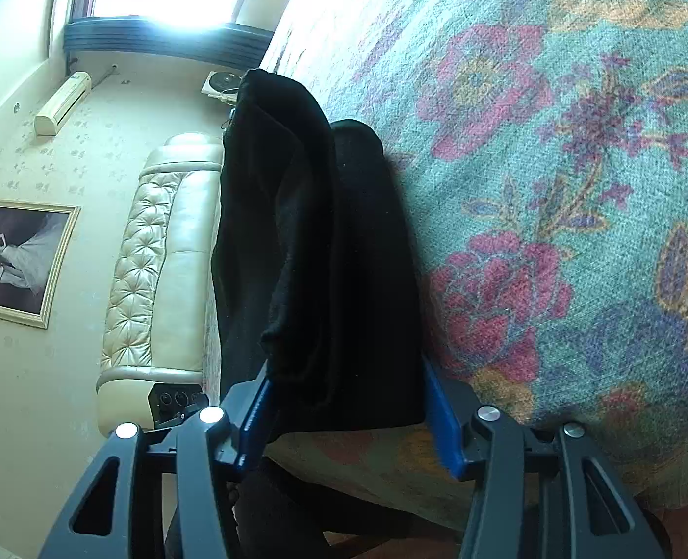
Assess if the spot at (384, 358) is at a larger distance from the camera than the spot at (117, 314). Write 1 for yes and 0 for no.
0
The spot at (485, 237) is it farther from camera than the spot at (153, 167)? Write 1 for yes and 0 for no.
0
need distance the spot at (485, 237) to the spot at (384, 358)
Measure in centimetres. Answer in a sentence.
Measured in 3D, the distance from the spot at (485, 237) to the spot at (384, 358) is 5.9 centimeters.
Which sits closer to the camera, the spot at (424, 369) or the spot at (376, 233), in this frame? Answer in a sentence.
In this photo, of the spot at (424, 369) and the spot at (376, 233), the one closer to the camera is the spot at (424, 369).
